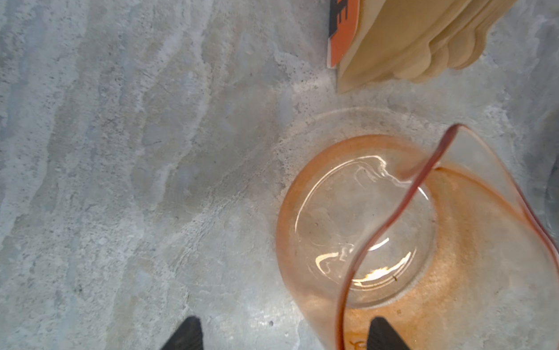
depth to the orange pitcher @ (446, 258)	17.9 centimeters
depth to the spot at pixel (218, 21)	16.1 centimeters
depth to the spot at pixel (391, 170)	17.2 centimeters
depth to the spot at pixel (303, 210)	17.5 centimeters
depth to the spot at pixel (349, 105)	16.9 centimeters
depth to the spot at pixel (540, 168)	17.6 centimeters
